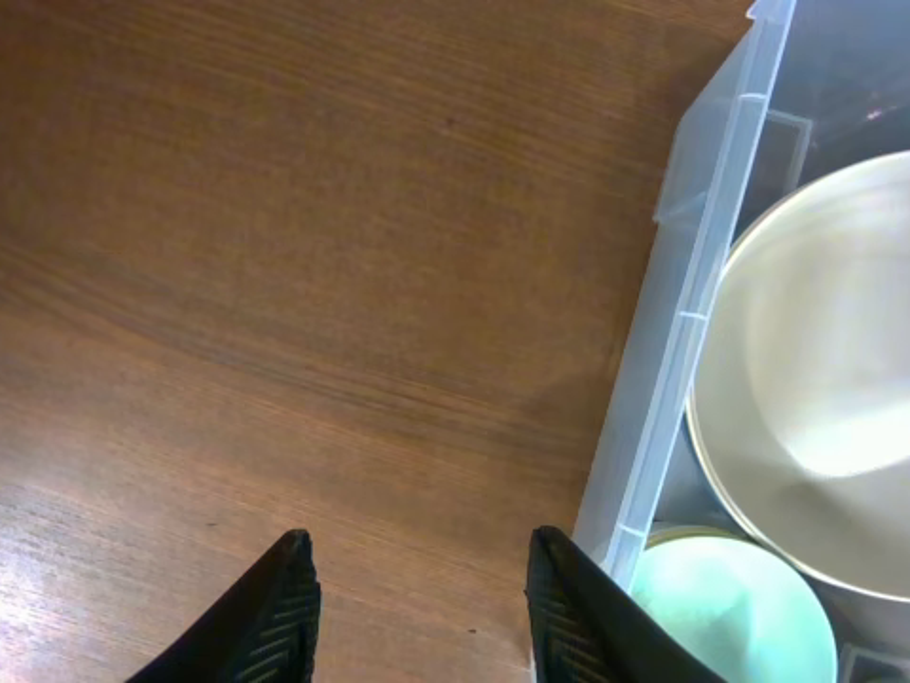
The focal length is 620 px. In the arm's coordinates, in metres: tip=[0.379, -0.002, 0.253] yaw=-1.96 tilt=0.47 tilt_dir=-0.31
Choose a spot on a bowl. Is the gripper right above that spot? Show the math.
Bowl: at (863, 395)
Going straight down, the gripper lands at: (443, 405)
Offset right in the picture ≈ 0.225 m
Offset up in the picture ≈ 0.011 m
Picture right, in the arm's axes = (cos(yaw), sin(yaw)) = (cos(-1.96), sin(-1.96)) = (-0.379, -0.925)
Picture up, in the arm's axes = (-sin(yaw), cos(yaw)) = (0.925, -0.379)
Move = offset right * picture right + offset up * picture up = 0.225 * (-0.379, -0.925) + 0.011 * (0.925, -0.379) = (-0.075, -0.212) m
Goal = tip + move = (0.379, -0.002) + (-0.075, -0.212) = (0.304, -0.214) m
Distance to move = sqrt((-0.075)^2 + (-0.212)^2) = 0.225 m
Lined up (within 0.02 m)? 0.225 >= 0.02, so no
